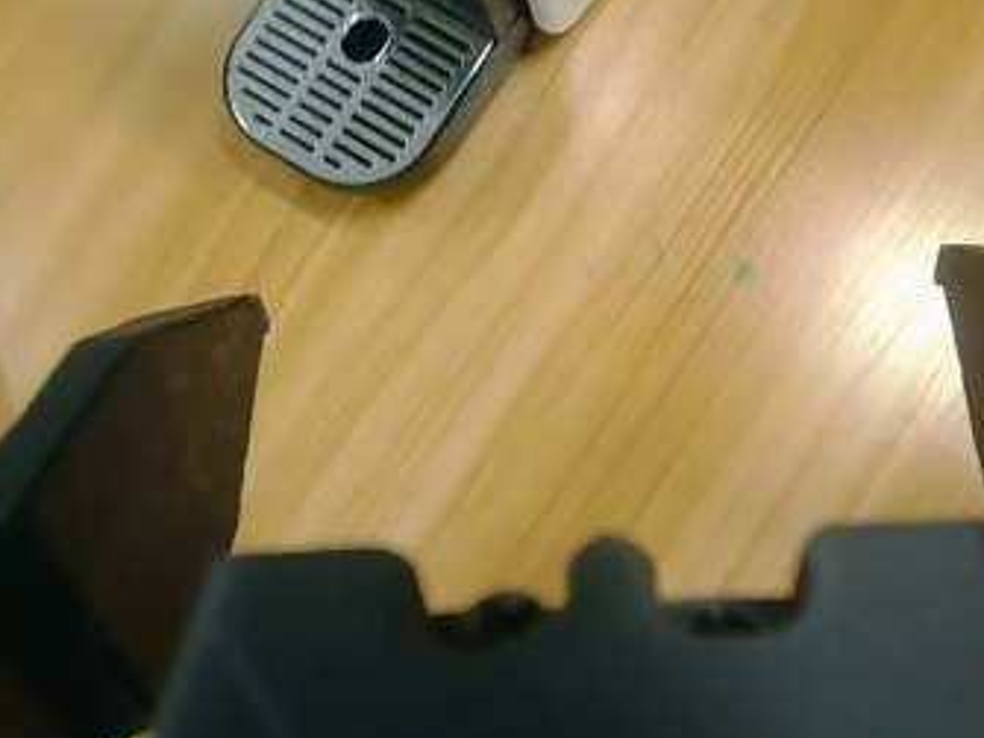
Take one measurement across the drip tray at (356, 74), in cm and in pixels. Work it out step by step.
Real size ≈ 8.7 cm
Edges: (256, 10), (454, 142)
Apparent size = √((454 - 256)² + (142 - 10)²) = 238 px
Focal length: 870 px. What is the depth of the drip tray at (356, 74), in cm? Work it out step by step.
Depth = focal length × real size / apparent size = 870 × 8.7 / 238 = 31.8 cm
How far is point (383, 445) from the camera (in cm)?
31.4
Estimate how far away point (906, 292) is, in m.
0.309
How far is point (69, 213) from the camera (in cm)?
33.7
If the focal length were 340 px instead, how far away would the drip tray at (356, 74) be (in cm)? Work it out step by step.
Depth = focal length × real size / apparent size = 340 × 8.7 / 238 = 12.4 cm
